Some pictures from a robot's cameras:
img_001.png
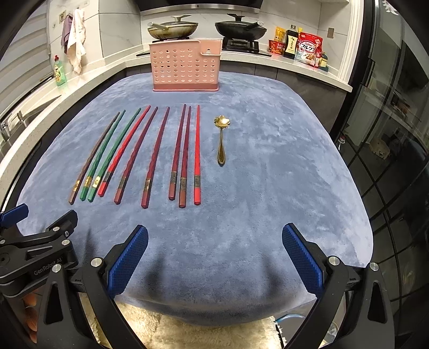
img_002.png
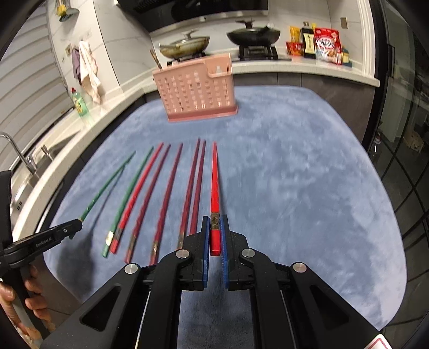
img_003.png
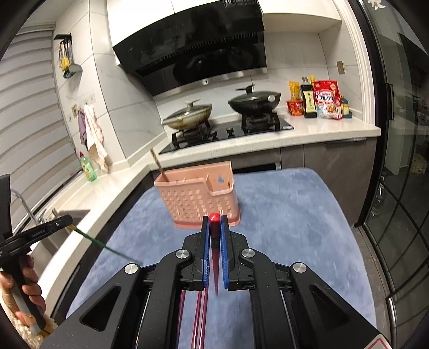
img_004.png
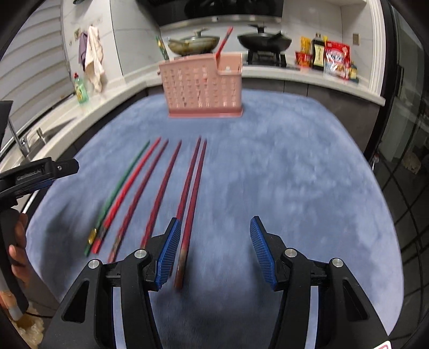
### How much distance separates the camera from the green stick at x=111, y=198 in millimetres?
214mm

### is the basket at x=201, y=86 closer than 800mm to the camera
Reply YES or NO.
YES

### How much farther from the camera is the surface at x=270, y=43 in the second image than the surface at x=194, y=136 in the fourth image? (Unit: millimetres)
348mm

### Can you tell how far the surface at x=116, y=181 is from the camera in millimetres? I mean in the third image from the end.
287mm

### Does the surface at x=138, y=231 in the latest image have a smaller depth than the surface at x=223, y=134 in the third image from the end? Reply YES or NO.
YES

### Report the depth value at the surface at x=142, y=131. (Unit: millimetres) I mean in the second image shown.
415mm

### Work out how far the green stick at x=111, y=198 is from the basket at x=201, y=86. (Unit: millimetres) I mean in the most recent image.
281mm

